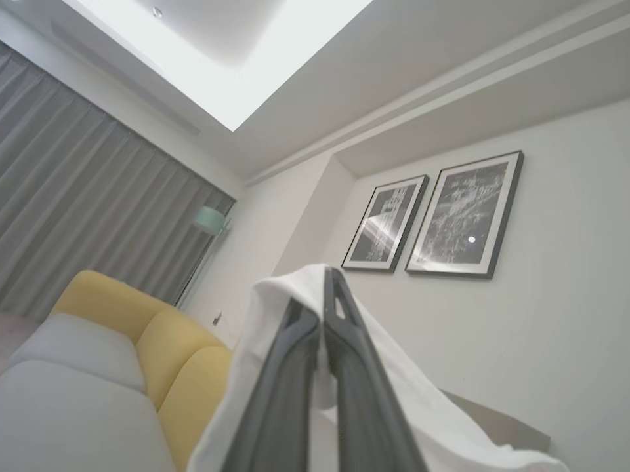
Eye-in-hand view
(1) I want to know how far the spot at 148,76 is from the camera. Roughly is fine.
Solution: Depth: 304 cm.
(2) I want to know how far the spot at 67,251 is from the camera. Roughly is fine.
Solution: Depth: 304 cm.
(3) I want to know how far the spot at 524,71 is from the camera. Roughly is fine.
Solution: Depth: 134 cm.
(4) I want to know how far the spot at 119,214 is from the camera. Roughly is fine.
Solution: Depth: 332 cm.
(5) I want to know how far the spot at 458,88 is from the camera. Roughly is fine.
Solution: Depth: 165 cm.
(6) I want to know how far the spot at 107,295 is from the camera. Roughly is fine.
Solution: Depth: 246 cm.
